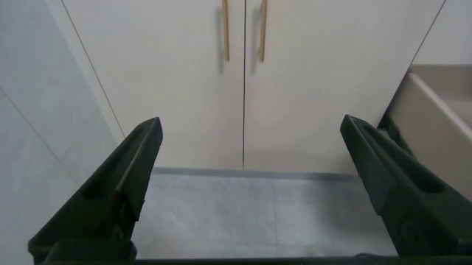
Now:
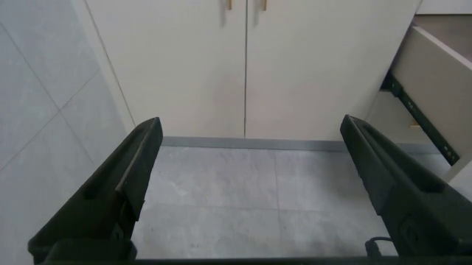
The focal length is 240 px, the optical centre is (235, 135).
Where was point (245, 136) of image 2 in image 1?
[243, 168]
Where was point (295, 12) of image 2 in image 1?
[292, 61]
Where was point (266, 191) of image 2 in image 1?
[265, 223]
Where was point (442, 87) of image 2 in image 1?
[438, 142]
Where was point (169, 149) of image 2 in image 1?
[169, 177]
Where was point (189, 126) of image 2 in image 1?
[188, 159]
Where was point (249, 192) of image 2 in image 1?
[248, 225]
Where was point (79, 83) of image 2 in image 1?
[78, 129]
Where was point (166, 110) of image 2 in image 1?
[165, 145]
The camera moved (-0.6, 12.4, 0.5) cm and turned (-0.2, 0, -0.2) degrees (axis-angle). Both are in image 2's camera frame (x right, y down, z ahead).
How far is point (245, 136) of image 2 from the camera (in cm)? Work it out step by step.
Same point in image 1: (243, 168)
Lens distortion: small
Without the rotation = (243, 168) rotated by (0.2, 0, 0.2) degrees = (243, 167)
Disparity in y = 167 − 136 = 31 px
Pixels from centre = 167 − 135 = 32 px
Depth = (focal length × move down − pixels from centre × move ahead) ÷ disparity = (240 × 12.4 − 32 × 0.5) ÷ 31 = (2976 − 16) ÷ 31 = 2960 ÷ 31 = 95.5 cm
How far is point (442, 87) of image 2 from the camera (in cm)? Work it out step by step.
Same point in image 1: (438, 142)
Lens distortion: too large to triangulate
Depth ≈ 52.6 cm
